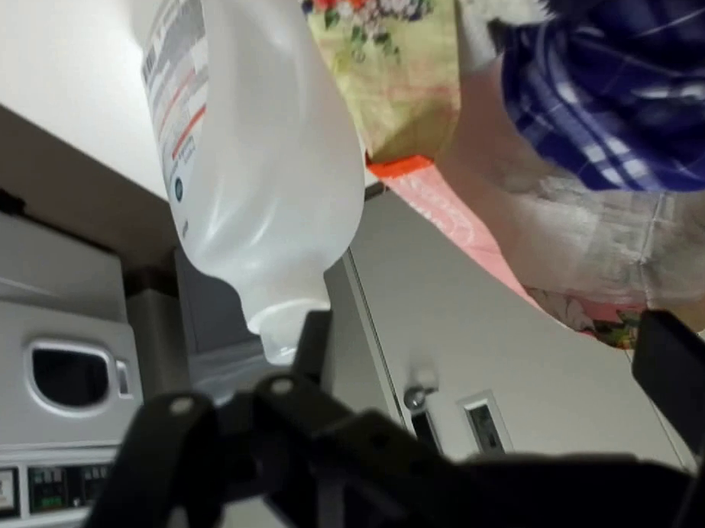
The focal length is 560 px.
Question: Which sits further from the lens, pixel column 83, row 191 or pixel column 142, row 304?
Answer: pixel column 142, row 304

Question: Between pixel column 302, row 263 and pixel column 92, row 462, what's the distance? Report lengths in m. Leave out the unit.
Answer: 1.75

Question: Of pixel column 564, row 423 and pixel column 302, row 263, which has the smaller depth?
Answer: pixel column 302, row 263

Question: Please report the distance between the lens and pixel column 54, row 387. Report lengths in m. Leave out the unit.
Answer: 1.79

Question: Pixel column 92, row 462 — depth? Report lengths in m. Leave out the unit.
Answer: 1.82

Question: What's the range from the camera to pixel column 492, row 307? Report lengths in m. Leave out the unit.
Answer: 2.00

